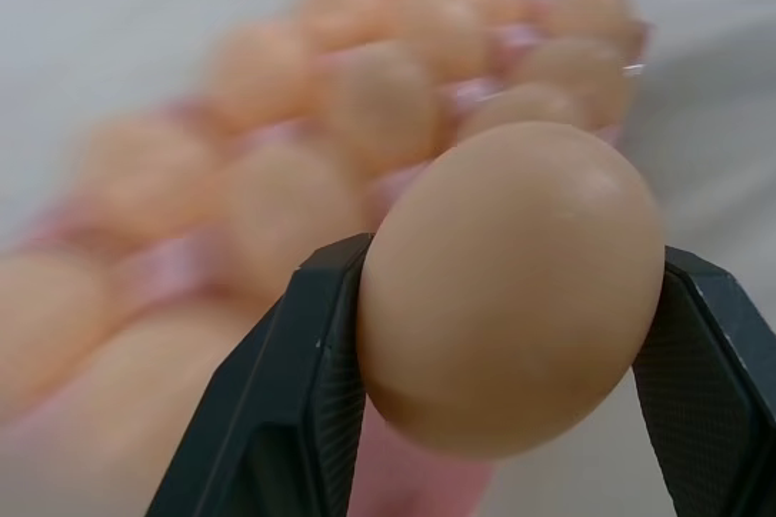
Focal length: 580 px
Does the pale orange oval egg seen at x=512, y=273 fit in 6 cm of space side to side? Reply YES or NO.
YES
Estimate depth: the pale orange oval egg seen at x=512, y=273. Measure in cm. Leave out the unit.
7.2
